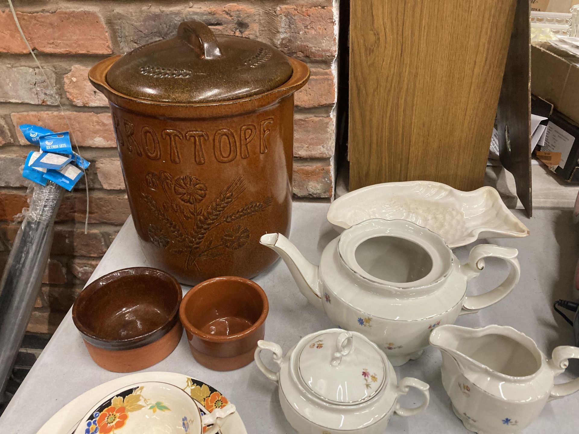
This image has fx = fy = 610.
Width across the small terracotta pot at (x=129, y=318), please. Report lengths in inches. 4.8 inches
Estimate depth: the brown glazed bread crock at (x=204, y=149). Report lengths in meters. 0.680 meters
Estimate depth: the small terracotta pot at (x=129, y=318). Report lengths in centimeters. 75.6 centimeters
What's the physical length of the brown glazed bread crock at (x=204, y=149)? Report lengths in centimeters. 29.2 centimeters
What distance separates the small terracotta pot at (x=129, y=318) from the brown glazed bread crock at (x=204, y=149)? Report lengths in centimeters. 23.9 centimeters
